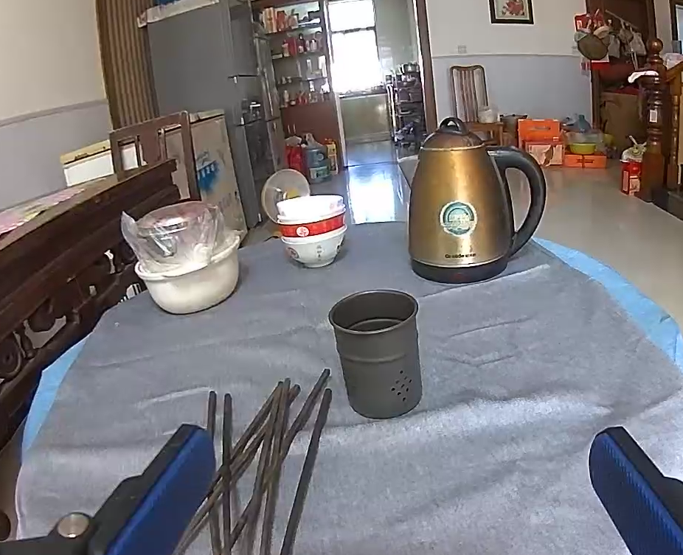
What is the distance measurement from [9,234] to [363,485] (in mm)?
702

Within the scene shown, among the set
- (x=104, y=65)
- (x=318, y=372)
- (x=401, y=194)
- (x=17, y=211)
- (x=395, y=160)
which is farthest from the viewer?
(x=395, y=160)

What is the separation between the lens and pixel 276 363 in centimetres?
53.0

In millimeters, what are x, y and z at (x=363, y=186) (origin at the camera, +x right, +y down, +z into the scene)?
(184, -809, 3965)

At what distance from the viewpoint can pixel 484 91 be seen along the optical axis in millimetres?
4303

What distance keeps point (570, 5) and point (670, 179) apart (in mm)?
2668

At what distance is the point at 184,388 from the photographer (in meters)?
0.51

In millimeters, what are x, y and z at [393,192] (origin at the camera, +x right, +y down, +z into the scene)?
(419, -698, 3675)

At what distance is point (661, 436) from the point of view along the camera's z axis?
0.30 m

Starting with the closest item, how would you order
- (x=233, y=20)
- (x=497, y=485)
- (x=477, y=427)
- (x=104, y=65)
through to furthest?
(x=497, y=485)
(x=477, y=427)
(x=104, y=65)
(x=233, y=20)

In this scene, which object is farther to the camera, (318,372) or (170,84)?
(170,84)

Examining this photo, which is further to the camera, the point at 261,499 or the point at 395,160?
the point at 395,160

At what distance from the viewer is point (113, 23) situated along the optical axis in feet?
7.52

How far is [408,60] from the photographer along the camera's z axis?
4.56 m

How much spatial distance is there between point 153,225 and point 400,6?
4.69 metres

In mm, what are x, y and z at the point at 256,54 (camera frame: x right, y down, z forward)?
(-752, -1850, 3425)

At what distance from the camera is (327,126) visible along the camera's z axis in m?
4.58

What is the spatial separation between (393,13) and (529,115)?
73.09 inches

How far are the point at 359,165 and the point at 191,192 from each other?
10.746 ft

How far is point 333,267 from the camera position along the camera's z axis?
0.77m

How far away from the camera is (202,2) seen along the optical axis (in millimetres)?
2577

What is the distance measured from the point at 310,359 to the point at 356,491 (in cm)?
21.0

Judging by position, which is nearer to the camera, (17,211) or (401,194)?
(17,211)
